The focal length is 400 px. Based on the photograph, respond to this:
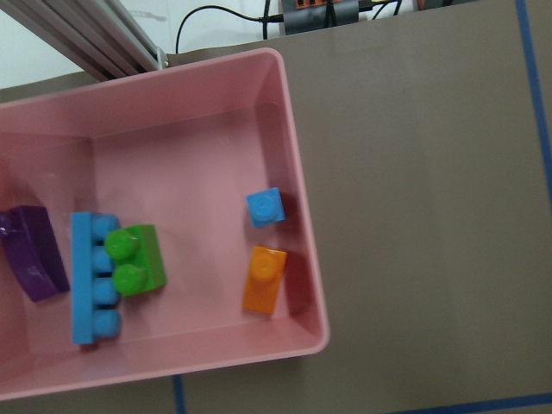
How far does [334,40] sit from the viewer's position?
42.7 cm

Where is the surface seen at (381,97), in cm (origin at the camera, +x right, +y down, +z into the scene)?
(11.0, -11.5, 42.0)

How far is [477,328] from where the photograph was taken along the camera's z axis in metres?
0.400

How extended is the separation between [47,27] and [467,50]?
1.316 feet

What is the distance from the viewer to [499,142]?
411mm

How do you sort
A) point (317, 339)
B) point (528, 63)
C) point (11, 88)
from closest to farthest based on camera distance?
point (317, 339) → point (528, 63) → point (11, 88)

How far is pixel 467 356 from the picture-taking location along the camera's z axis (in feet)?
1.309

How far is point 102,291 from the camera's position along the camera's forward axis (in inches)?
15.57

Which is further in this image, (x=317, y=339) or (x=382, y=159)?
(x=382, y=159)

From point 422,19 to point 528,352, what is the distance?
35.9cm

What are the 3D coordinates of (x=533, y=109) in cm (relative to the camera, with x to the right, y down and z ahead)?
(26.5, -9.9, 41.1)

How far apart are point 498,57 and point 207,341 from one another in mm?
410

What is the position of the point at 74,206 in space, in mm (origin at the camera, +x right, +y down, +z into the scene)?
(-217, 1, 428)

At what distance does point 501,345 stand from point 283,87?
13.02 inches

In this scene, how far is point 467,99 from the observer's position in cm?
41.5

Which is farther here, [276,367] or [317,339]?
[276,367]

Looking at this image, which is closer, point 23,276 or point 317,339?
point 317,339

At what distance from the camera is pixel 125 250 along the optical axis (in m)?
0.385

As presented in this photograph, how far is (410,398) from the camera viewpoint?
0.399 meters

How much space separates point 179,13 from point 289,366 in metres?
0.478

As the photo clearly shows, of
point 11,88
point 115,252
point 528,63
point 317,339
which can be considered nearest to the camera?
point 317,339

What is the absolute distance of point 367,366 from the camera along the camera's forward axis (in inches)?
15.88

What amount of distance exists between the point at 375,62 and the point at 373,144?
8.8 centimetres
